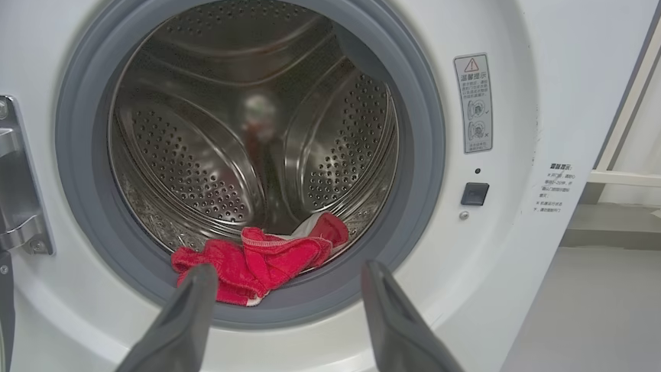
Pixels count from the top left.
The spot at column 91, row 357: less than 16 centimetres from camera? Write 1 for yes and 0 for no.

0

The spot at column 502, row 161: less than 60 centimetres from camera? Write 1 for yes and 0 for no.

1

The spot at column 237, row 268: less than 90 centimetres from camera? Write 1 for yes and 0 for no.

1

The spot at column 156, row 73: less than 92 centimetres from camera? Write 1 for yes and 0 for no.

1

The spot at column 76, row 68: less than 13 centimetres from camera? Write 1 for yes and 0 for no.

0

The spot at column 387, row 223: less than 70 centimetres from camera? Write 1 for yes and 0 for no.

1

